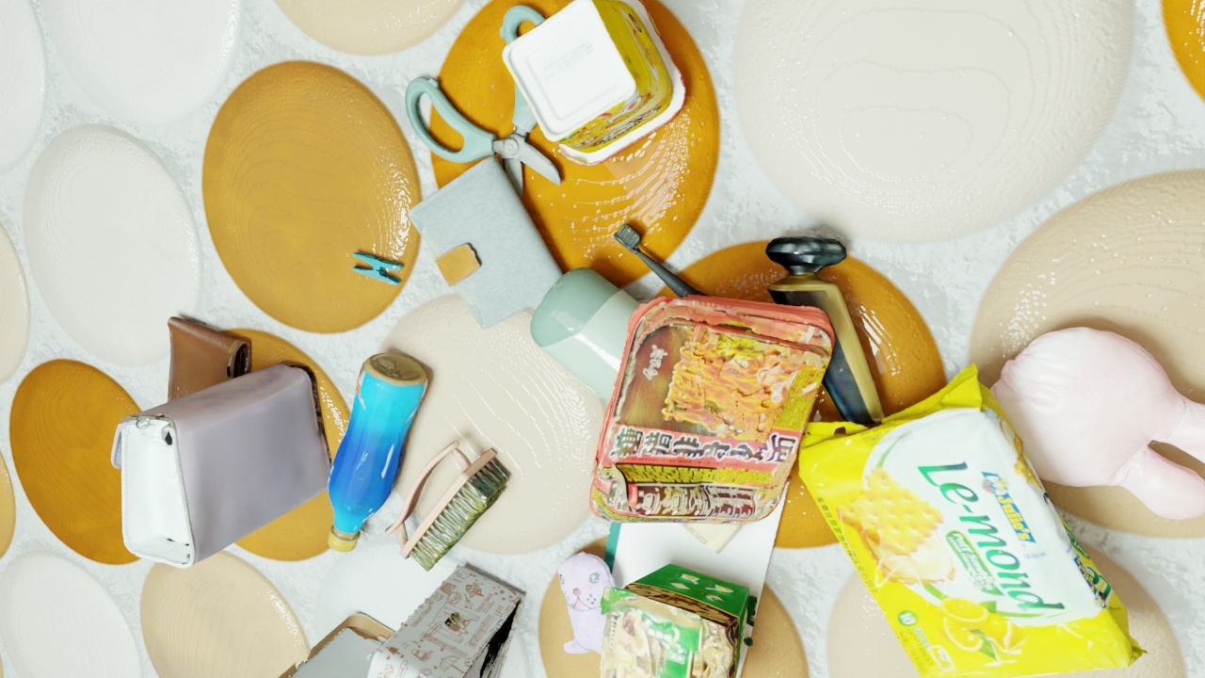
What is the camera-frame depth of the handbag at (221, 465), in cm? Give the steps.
Opposite edges: (120, 504), (324, 432)
Actual span parallel to the image plane ≈ 21.0 cm
Span in the image = √((324 - 120)² + (504 - 432)²) = 216 px
Focal length ≈ 860 px
Distance = focal length · actual span / span in the image = 860 · 21.0 / 216 = 83.6 cm
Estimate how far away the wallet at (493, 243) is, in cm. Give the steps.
Opposite edges: (454, 179), (533, 308)
Actual span parallel to the image plane ≈ 13.5 cm
Span in the image = √((533 - 454)² + (308 - 179)²) = 151 px
Distance = focal length · actual span / span in the image = 860 · 13.5 / 151 = 76.9 cm
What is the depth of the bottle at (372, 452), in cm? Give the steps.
Opposite edges: (401, 353), (336, 550)
Actual span parallel to the image plane ≈ 20.8 cm
Span in the image = √((401 - 336)² + (550 - 353)²) = 207 px
Distance = focal length · actual span / span in the image = 860 · 20.8 / 207 = 86.4 cm
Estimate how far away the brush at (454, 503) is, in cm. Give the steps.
Opposite edges: (497, 451), (400, 554)
Actual span parallel to the image plane ≈ 13.9 cm
Span in the image = √((497 - 400)² + (554 - 451)²) = 141 px
Distance = focal length · actual span / span in the image = 860 · 13.9 / 141 = 84.8 cm
